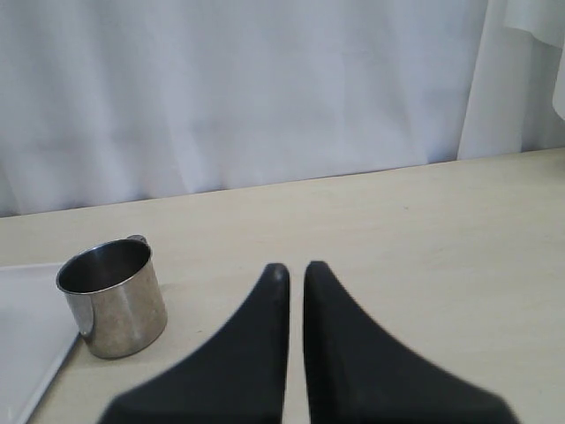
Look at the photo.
Question: Guess how far the tray at (26, 319) is from the lens. [cm]
Answer: roughly 46.7 cm

Question: How far is the point at (212, 130) from where the picture was taken, in cm?
Answer: roughly 67.3 cm

Question: How far from the camera would you say the point at (441, 166) is, in cm?
Answer: roughly 72.3 cm

